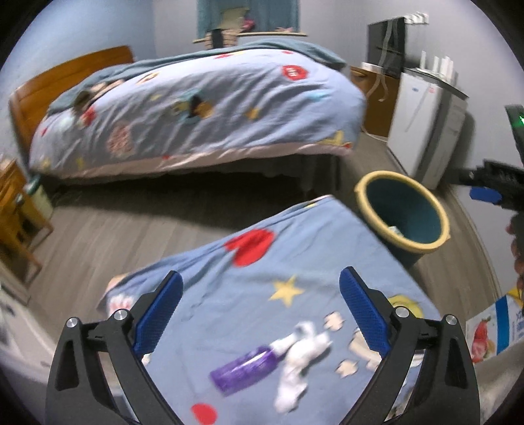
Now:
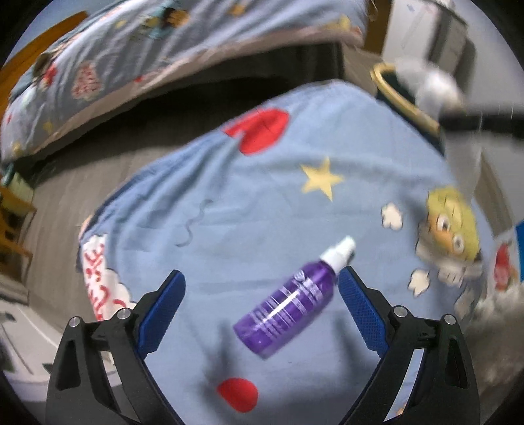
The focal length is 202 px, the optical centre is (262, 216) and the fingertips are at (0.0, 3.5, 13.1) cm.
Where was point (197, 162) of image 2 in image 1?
[203, 266]
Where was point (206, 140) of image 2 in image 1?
[212, 247]
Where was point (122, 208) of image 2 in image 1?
[147, 283]
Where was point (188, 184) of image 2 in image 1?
[195, 280]
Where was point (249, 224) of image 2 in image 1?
[230, 315]
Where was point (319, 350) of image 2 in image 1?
[261, 398]
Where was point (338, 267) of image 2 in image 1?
[279, 353]
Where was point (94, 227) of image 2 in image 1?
[122, 287]
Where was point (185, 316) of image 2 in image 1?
[180, 361]
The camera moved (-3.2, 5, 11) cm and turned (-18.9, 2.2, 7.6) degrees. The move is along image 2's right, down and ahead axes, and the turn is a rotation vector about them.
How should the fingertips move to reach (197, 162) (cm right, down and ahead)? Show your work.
Same point in image 1: (203, 266)
Lens distortion: too large to triangulate
Estimated depth ≈ 21.3 cm
Right of the camera ≈ -7.3 cm
Down from the camera ≈ -6.0 cm
From the fingertips = (right, down, depth) − fingertips = (-7.3, -6.0, 21.3) − (0.0, 3.5, 13.1) = (-7.3, -9.5, 8.2) cm
Would closing now pinch that exact spot? no
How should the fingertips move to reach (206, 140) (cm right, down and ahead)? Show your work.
Same point in image 1: (212, 247)
Lens distortion: too large to triangulate
Estimated depth ≈ 22.8 cm
Right of the camera ≈ -6.8 cm
Down from the camera ≈ -9.3 cm
From the fingertips = (right, down, depth) − fingertips = (-6.8, -9.3, 22.8) − (0.0, 3.5, 13.1) = (-6.8, -12.8, 9.7) cm
Would closing now pinch that exact spot? no
